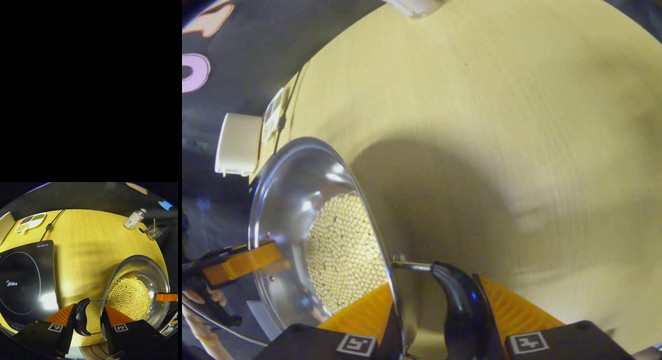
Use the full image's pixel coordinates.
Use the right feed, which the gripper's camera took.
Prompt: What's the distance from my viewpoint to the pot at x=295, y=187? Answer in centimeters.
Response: 23.7 centimeters.

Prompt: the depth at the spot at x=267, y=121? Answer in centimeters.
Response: 53.5 centimeters.

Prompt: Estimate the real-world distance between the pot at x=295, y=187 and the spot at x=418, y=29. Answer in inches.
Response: 12.3 inches.

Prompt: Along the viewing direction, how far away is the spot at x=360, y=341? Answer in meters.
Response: 0.058 meters.

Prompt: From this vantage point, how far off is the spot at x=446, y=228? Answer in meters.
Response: 0.210 meters.

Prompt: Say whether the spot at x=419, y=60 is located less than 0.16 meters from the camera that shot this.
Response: No.

